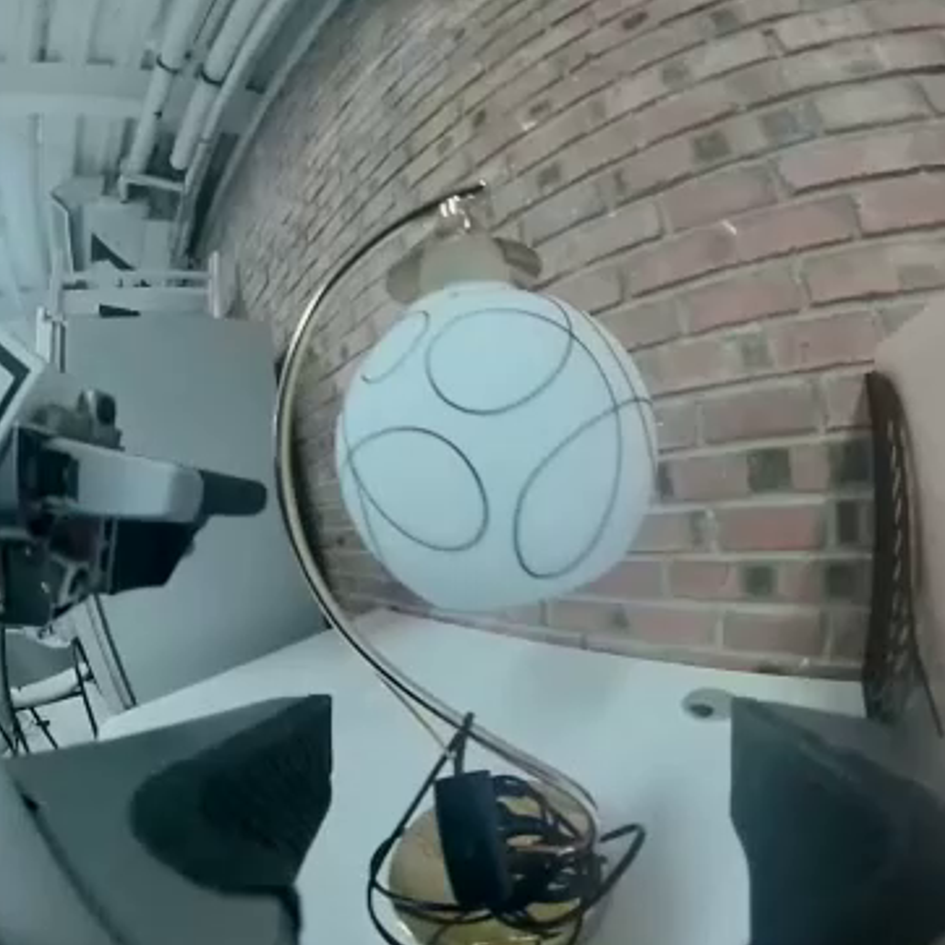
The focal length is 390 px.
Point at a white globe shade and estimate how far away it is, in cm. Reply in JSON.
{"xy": [494, 434], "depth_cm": 10.5}
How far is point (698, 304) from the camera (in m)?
0.360
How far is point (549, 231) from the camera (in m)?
0.435
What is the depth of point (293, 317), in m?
0.881
